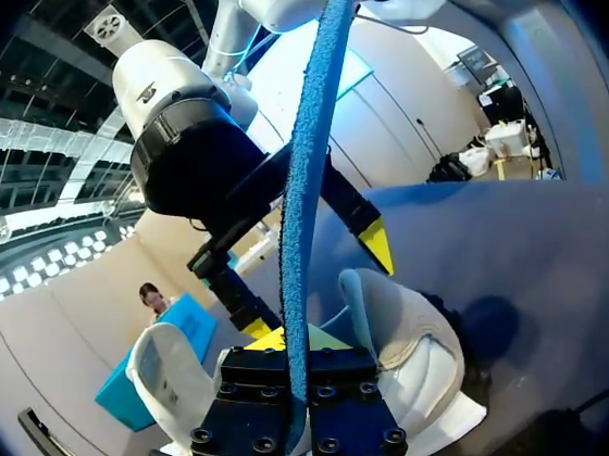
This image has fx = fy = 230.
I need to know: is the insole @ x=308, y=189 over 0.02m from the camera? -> yes
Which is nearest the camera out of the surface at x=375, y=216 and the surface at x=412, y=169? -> the surface at x=375, y=216
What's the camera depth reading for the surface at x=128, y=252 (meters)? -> 2.16m
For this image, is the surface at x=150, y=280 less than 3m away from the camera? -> yes
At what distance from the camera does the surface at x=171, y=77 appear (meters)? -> 0.14m
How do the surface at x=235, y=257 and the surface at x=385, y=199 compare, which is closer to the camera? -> the surface at x=385, y=199
